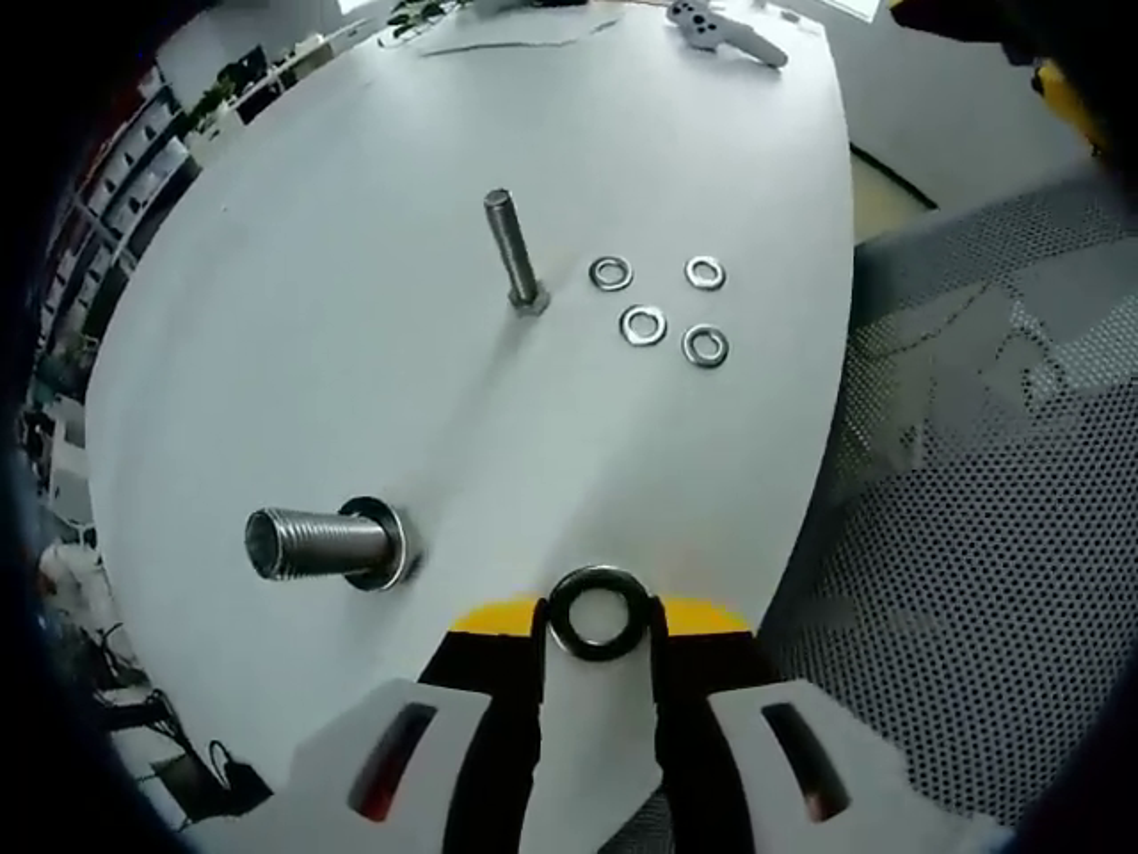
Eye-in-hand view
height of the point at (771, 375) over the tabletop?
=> 0.000 m
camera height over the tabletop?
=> 0.134 m
